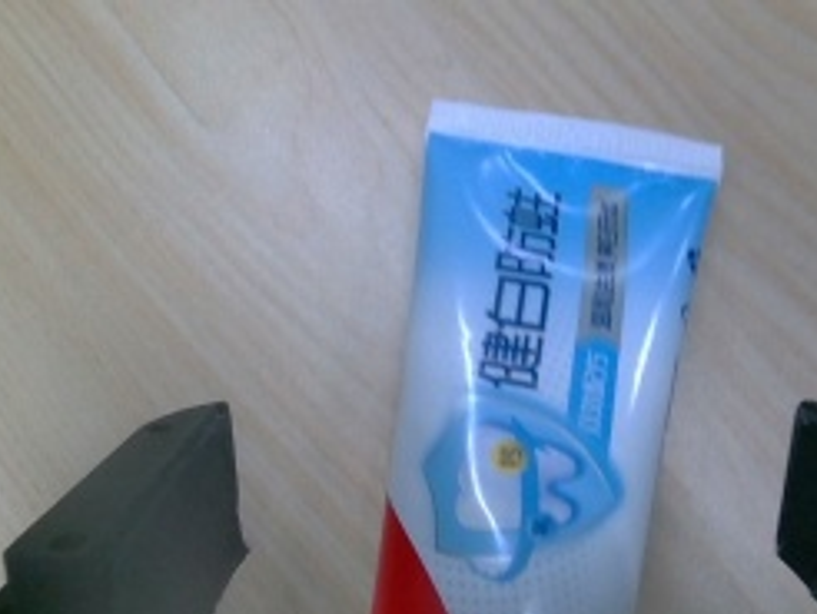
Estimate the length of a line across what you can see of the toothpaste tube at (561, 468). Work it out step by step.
Physical size ≈ 4.4 cm
Edges: (396, 448), (653, 480)
Size in the image = sqrt((653 - 396)^2 + (480 - 448)^2) = 259 px
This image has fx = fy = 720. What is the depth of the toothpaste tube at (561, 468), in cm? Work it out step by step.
Distance from the camera = focal length * physical size / size in the image = 720 * 4.4 / 259 = 12.2 cm
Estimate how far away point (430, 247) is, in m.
0.134
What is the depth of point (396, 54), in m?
0.155
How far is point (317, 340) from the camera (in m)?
0.146
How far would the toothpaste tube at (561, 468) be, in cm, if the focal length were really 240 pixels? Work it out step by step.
Distance from the camera = focal length * physical size / size in the image = 240 * 4.4 / 259 = 4.1 cm
